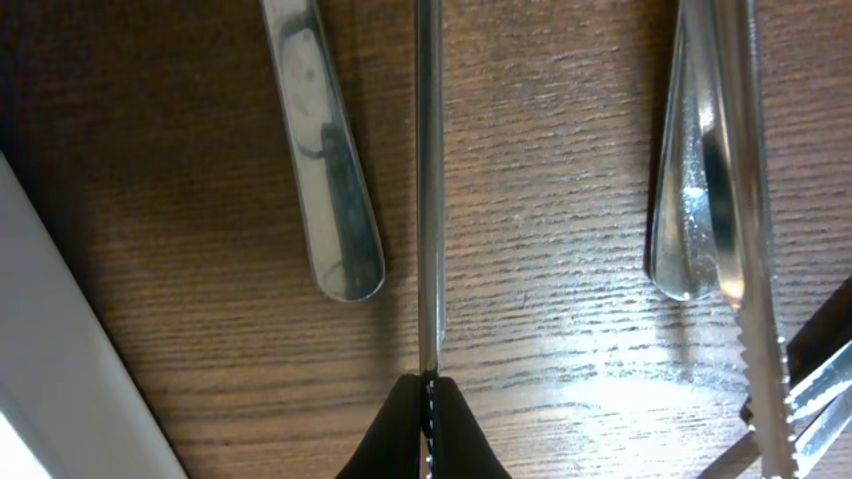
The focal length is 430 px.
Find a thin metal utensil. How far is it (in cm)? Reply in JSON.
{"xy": [341, 232], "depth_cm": 10.7}
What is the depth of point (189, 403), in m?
0.128
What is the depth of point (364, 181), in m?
0.103
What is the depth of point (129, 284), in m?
0.114
